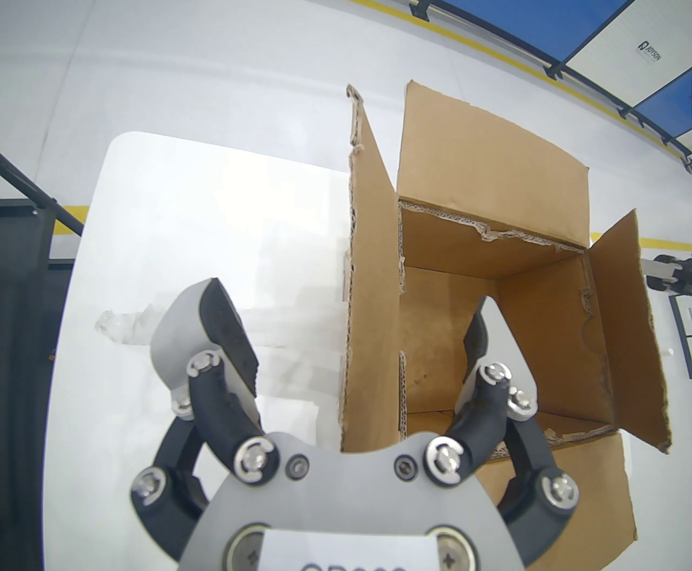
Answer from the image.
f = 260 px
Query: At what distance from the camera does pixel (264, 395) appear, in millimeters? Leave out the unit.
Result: 314
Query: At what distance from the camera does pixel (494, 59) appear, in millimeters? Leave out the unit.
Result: 1906
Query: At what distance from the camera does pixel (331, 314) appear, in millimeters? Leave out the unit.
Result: 366
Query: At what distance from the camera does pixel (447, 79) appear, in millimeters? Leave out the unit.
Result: 1618
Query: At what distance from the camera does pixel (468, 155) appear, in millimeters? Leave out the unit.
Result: 276
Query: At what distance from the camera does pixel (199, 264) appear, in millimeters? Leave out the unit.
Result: 323
